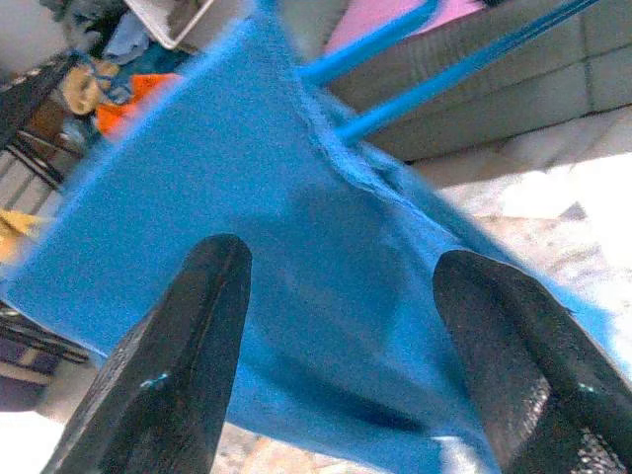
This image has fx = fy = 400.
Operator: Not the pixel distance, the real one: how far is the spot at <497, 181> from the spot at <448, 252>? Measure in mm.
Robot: About 1027 millimetres, straight-line.
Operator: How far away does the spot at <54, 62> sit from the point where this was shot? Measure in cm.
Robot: Close to 92.4 centimetres.
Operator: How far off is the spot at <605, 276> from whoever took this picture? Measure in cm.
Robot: The spot at <605, 276> sits about 77.5 centimetres away.
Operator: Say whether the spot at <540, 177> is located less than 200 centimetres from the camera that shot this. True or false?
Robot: True.
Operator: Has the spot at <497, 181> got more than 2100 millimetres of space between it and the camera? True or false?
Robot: False.
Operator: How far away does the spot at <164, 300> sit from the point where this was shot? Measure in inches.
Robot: Roughly 2.7 inches.
